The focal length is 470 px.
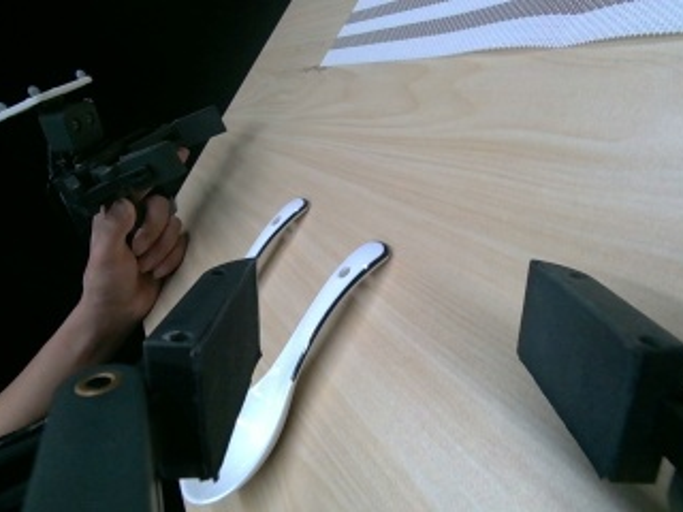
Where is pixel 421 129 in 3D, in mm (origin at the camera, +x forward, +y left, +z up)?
(220, -38, 60)

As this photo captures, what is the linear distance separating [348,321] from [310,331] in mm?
17

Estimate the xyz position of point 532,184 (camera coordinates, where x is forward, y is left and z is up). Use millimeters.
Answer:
(158, -65, 24)

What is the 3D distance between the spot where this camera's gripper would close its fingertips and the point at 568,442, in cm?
6.2

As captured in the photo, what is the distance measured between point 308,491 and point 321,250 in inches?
4.50

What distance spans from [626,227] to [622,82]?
54mm

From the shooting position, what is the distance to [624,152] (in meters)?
0.14

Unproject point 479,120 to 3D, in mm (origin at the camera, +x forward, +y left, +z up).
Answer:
(193, -57, 57)

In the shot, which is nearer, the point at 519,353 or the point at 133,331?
the point at 519,353

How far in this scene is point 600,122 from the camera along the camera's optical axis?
0.15 meters

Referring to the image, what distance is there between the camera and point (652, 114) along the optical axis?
13.5 cm

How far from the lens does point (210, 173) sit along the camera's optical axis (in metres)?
0.46

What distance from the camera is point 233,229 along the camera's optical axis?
34.9cm

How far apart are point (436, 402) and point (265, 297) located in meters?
0.14

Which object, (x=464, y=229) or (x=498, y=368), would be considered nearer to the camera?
(x=498, y=368)

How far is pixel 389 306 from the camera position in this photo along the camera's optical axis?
0.18 metres

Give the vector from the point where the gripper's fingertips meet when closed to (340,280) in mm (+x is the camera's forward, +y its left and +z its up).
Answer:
(86, 10, -4)

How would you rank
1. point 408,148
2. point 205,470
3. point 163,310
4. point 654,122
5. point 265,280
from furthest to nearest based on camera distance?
point 163,310 → point 265,280 → point 408,148 → point 654,122 → point 205,470

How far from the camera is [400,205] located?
0.21 meters

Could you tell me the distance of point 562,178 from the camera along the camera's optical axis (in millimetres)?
149

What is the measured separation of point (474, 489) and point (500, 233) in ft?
0.27

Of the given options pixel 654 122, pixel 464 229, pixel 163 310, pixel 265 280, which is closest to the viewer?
pixel 654 122

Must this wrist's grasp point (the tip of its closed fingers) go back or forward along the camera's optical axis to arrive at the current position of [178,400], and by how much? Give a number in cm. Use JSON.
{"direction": "back", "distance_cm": 4.3}

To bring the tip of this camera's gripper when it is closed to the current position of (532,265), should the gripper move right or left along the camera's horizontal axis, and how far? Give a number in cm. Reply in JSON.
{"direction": "right", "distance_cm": 3.0}

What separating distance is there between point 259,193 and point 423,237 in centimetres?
18.4

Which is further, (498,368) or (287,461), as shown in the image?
(287,461)

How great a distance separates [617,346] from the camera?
0.222 ft
